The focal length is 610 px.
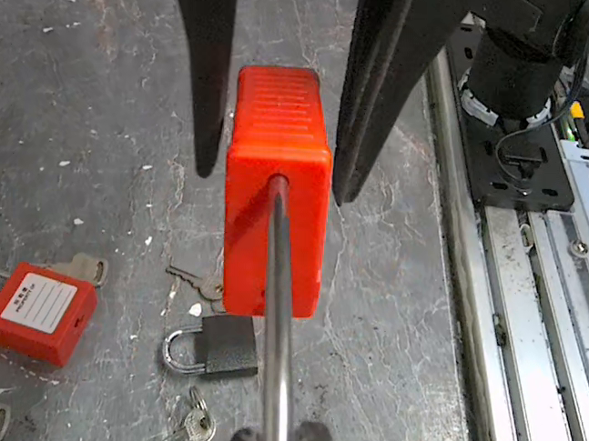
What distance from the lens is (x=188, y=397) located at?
1.098 ft

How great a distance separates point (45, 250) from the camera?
378 mm

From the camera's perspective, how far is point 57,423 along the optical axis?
32.1 cm

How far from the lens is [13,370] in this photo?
0.334m

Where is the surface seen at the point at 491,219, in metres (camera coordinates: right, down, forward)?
(0.134, -0.004, 0.427)

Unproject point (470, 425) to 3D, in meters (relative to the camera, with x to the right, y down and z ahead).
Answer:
(0.094, 0.099, 0.350)

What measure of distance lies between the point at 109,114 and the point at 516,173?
0.301 m

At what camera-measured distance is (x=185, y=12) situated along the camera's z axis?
0.121 meters

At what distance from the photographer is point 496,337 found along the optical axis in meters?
0.380

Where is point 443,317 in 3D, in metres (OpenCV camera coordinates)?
(0.088, 0.050, 0.379)

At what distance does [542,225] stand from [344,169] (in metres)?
0.322

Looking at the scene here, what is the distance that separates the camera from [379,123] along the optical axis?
0.454 ft

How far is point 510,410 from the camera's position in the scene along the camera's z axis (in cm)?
35.7

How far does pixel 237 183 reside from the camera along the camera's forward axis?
0.389 feet

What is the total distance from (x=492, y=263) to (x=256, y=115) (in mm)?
315
